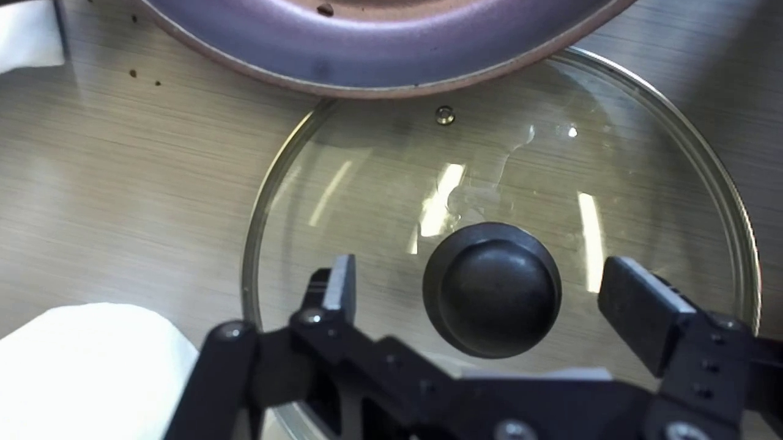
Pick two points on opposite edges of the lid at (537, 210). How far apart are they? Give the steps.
True size ≈ 25.7 cm
Edge pixels: (262, 188), (751, 228)
Apparent size = √((751 − 262)² + (228 − 188)²) = 491 px
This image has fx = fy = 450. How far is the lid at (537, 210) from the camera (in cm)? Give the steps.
Distance from the camera = focal length × true size / apparent size = 450 × 25.7 / 491 = 23.6 cm
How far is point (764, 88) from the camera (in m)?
0.217
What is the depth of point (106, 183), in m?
0.286
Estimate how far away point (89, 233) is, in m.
0.300
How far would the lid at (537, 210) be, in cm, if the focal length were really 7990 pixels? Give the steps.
Distance from the camera = focal length × true size / apparent size = 7990 × 25.7 / 491 = 418.2 cm
